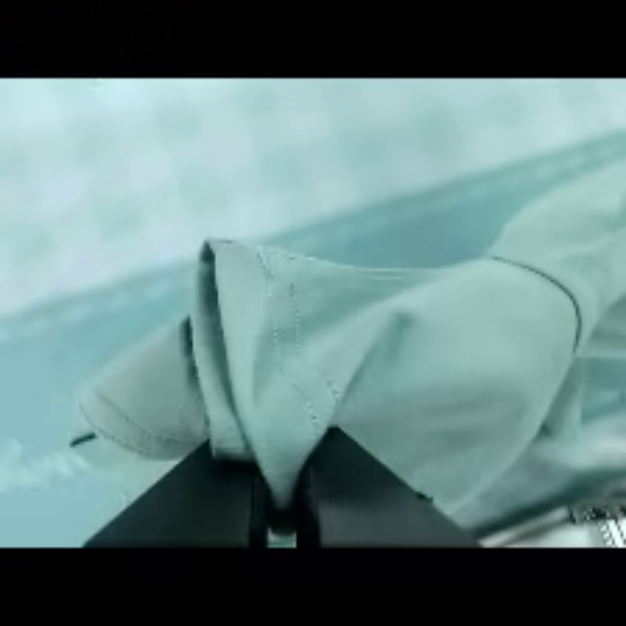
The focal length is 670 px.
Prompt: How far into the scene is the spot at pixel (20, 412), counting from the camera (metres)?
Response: Its depth is about 0.541m.

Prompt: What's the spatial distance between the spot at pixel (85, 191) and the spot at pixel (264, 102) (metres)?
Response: approx 0.186m

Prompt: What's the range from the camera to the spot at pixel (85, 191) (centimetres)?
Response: About 59.1cm from the camera.

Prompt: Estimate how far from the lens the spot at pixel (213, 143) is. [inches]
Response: Close to 24.3in.

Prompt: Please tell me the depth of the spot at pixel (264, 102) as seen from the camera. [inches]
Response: Estimated at 25.0in.

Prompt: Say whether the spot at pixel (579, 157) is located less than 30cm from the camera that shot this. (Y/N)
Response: N.

